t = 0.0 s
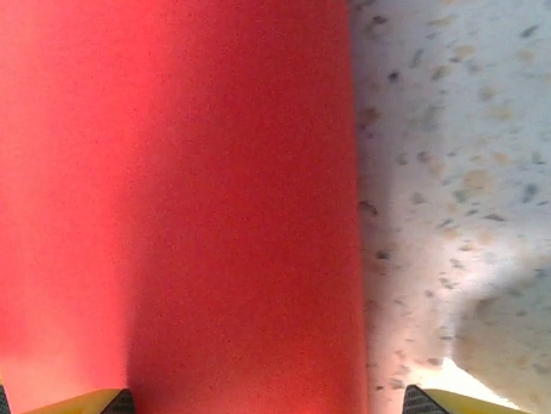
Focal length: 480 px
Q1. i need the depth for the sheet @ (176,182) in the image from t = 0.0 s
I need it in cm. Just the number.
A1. 8.2

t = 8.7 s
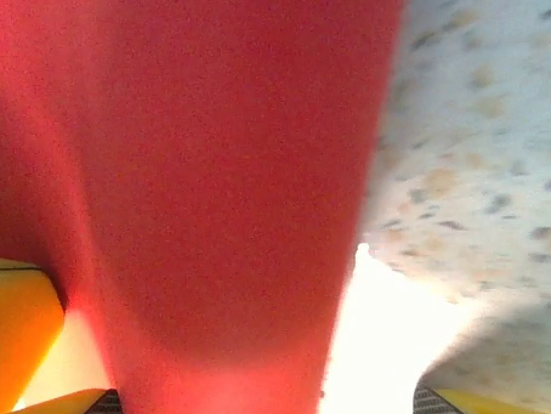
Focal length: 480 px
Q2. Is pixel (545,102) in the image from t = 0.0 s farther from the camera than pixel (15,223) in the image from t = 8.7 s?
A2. no

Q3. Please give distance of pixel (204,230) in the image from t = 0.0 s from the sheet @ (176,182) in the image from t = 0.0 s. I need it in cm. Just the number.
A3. 1.0

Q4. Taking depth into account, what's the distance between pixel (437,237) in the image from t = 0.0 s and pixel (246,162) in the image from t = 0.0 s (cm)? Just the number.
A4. 4.2

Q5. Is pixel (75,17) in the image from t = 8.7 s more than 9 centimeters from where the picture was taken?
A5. no

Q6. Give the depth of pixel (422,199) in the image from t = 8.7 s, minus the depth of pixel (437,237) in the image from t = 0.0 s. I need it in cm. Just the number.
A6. -2.0

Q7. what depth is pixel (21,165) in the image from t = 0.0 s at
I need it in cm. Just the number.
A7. 9.3

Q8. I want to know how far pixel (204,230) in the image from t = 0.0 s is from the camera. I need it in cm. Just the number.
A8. 8.3

